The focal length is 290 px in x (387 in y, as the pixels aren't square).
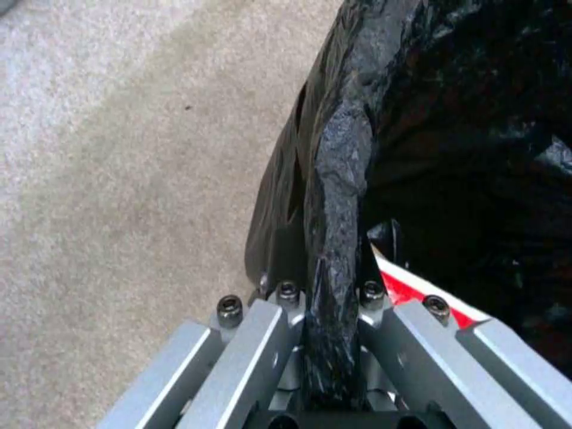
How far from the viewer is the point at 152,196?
322 mm

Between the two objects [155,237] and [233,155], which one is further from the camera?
[233,155]

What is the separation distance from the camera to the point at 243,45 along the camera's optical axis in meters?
0.386

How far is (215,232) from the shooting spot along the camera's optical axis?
330 mm

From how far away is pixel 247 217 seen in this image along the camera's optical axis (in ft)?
1.123

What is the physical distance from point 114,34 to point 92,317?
249 mm

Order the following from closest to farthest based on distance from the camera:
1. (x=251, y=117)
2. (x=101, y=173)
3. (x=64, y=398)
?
(x=64, y=398) → (x=101, y=173) → (x=251, y=117)

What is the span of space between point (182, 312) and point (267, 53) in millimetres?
269

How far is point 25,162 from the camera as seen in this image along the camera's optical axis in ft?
0.983

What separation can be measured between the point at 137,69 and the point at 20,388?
271 millimetres

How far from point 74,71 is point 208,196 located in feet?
0.610

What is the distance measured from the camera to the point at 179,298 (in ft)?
1.008

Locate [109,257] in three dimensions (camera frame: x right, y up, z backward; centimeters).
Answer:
(-18.4, -3.2, -30.0)

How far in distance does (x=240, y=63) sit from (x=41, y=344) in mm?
314

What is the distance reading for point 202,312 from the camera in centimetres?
30.9

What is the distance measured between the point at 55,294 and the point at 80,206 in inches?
2.71

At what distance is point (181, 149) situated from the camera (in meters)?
0.340

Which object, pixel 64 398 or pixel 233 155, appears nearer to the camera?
pixel 64 398

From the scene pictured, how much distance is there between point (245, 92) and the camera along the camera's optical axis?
37.3 cm

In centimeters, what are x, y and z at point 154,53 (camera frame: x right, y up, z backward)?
(-16.3, 15.0, -35.5)

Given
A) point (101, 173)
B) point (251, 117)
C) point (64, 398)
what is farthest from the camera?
point (251, 117)

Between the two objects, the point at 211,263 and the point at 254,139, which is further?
the point at 254,139

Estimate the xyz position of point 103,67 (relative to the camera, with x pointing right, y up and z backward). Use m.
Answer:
(-0.214, 0.132, -0.338)
